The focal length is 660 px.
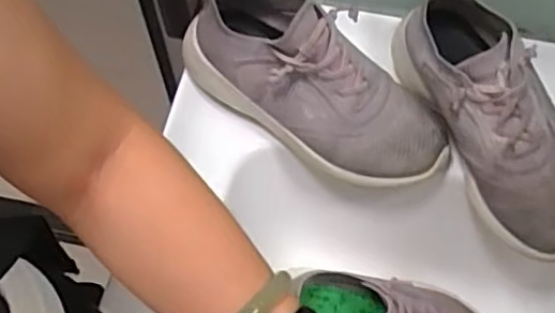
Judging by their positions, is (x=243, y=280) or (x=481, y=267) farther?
(x=481, y=267)

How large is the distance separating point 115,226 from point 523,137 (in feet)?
0.992

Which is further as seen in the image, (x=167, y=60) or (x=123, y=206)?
(x=167, y=60)

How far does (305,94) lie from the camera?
1.651 feet

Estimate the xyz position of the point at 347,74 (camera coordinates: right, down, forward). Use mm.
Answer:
(53, -62, 490)

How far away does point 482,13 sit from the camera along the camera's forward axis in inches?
19.73

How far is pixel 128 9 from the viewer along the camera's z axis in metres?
0.677

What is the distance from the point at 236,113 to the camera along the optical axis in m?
0.555

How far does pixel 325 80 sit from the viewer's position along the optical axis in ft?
1.613

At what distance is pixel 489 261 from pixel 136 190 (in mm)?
363

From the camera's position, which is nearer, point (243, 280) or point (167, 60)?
point (243, 280)

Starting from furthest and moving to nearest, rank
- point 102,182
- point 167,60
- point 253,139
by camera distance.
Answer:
point 167,60 > point 253,139 > point 102,182

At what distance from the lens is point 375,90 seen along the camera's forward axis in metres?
0.503

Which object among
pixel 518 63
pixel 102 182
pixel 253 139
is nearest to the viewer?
pixel 102 182

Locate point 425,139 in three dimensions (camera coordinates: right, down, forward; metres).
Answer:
(0.116, -0.013, 0.506)

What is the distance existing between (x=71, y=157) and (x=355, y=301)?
339 millimetres

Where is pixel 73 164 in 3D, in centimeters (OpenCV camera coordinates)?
(-10.0, 0.4, 32.8)

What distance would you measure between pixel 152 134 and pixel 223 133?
200 mm

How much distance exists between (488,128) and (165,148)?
24.3 centimetres

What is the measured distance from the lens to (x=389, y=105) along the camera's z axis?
1.654 ft

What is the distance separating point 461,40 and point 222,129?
0.217 meters

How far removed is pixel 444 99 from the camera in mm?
486

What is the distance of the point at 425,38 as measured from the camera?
0.484 metres
